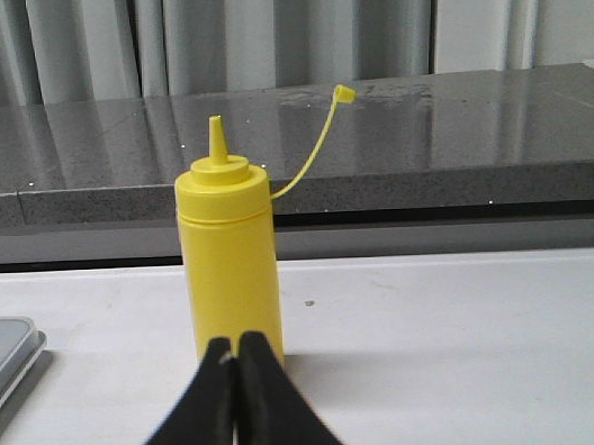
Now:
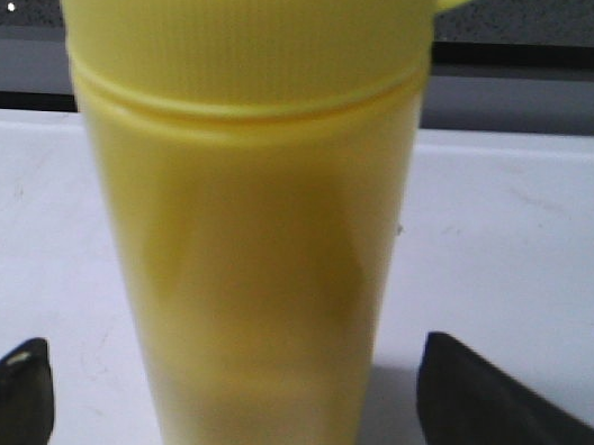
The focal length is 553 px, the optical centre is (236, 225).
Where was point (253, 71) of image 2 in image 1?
[223, 212]
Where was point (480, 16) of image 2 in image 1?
[340, 198]
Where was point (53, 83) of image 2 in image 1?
[119, 251]
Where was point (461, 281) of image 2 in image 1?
[341, 321]
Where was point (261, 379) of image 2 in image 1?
[236, 312]
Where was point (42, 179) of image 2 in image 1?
[120, 299]
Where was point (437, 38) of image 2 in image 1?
[322, 210]
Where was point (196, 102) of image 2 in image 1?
[211, 220]
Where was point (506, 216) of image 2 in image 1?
[367, 293]
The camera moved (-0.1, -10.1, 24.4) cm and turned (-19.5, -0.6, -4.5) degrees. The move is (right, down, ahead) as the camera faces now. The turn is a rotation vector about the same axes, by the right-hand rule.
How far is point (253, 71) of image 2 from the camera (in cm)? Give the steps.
Same point in image 1: (223, 212)
Lens distortion: small
Without the rotation = (223, 212) rotated by (19.5, 0.6, 4.5) degrees = (237, 14)
Shift in y = 14 - 71 = -57 px
Pixels from centre = 14 - 225 = -211 px
Depth = (focal length × move down - pixels from centre × move ahead) / shift = (553 × (-10.1) - (-211) × 24.4) / (-57) = (-5585.3 - (-5148.4)) / (-57) = -436.9 / (-57) = 7.7 cm
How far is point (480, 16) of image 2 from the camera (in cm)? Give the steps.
Same point in image 1: (340, 198)
Lens distortion: small
Without the rotation = (340, 198) rotated by (19.5, 0.6, 4.5) degrees = (364, 8)
Shift in x = 364 - 480 = -116 px
Pixels from centre = 364 - 236 = 128 px
Depth = (focal length × move right - pixels from centre × move ahead) / shift = (553 × (-0.1) - 128 × 24.4) / (-116) = (-55.3 - 3123.2) / (-116) = -3178.5 / (-116) = 27.4 cm
